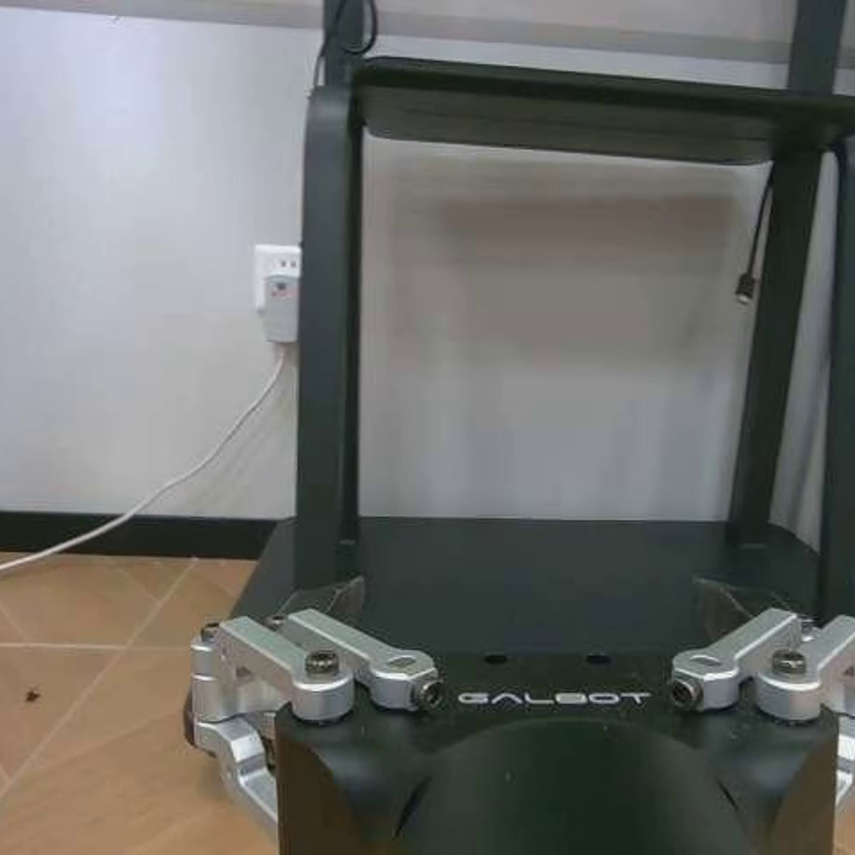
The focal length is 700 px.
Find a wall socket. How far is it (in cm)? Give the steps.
Pixel: (276, 262)
Endpoints: (274, 341), (278, 246)
Span in pixels = √((278 - 274)² + (341 - 246)²) = 95 px
True span ≈ 12.1 cm
Depth = focal length × true span / span in pixels = 700 × 12.1 / 95 = 89.2 cm
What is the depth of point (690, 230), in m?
0.913
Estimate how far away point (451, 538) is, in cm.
88.5
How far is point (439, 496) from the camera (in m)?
0.980
